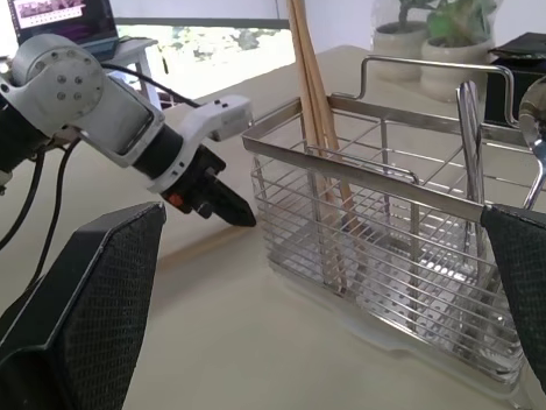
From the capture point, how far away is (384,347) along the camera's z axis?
0.32 metres

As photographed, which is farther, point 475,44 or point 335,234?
point 475,44

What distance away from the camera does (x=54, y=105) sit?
0.31m

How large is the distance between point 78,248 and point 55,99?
0.28 metres

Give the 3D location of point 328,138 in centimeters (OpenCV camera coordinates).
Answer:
(4.3, -5.1, 35.5)

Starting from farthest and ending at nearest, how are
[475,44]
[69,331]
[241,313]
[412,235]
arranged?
1. [475,44]
2. [241,313]
3. [412,235]
4. [69,331]

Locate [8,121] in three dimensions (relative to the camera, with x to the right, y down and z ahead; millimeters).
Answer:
(-182, -57, 307)

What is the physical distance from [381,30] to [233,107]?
456mm

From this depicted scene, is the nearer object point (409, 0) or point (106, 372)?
point (106, 372)

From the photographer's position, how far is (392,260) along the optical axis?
333 mm

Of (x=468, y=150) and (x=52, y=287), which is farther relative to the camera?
(x=468, y=150)

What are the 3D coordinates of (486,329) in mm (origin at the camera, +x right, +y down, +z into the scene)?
(125, 73, 279)

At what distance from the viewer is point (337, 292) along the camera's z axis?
1.160 ft

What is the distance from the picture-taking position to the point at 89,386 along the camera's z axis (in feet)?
0.21

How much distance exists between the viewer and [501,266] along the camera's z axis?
0.10m

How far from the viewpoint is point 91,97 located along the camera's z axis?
1.071 ft

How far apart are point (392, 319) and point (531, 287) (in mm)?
255

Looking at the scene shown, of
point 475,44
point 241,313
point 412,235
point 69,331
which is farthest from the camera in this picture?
point 475,44

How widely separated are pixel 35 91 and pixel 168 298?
0.630ft

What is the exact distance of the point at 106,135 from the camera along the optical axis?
347 millimetres

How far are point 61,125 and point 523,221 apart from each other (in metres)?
0.32

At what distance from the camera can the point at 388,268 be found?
338 millimetres

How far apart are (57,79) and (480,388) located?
13.31 inches
